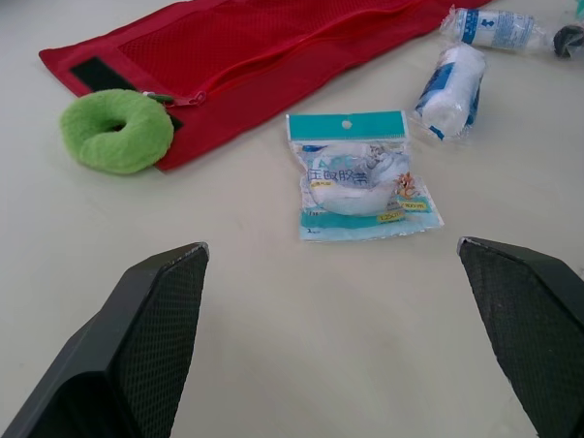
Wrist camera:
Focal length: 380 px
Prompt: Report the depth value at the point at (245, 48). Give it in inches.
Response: About 12.1 in

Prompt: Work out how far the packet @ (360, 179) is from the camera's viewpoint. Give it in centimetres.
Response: About 21.7 cm

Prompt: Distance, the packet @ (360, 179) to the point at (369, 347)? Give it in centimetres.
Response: About 9.8 cm

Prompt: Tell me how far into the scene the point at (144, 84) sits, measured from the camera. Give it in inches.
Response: About 10.6 in

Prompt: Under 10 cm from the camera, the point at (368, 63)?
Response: No

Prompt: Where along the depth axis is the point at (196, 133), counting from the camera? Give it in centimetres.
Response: About 24.0 cm

